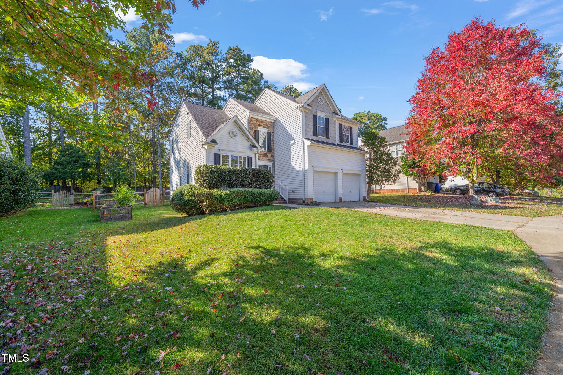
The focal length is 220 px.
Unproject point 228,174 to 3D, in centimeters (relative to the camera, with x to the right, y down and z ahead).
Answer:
(-289, -69, 1182)

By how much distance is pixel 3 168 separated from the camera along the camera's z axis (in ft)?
32.2

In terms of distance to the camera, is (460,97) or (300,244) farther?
(460,97)

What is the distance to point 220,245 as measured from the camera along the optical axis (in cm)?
525

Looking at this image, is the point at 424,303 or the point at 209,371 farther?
the point at 424,303

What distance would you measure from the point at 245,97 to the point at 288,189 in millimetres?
18058

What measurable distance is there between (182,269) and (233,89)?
28.3 metres

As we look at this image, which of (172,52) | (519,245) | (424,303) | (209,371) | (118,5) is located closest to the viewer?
(209,371)

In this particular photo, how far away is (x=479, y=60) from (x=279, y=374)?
1785 cm

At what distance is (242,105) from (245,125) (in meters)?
1.93

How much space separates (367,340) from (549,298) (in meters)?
2.68

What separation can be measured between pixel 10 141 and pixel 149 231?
3189cm

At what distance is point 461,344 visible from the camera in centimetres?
209

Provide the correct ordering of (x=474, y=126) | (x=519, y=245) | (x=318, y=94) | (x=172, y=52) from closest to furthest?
(x=519, y=245) → (x=474, y=126) → (x=318, y=94) → (x=172, y=52)

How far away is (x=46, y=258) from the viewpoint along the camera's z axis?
4711mm

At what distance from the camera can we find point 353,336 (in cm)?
225

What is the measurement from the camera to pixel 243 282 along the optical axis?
11.4ft

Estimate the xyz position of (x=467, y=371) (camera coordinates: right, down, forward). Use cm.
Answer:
(156, 155, 181)

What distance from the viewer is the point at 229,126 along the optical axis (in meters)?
14.4

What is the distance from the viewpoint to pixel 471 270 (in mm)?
3670

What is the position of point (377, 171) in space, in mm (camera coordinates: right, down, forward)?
(7908, -1335, 17719)

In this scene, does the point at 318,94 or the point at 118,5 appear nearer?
the point at 118,5

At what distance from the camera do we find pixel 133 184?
1214 inches
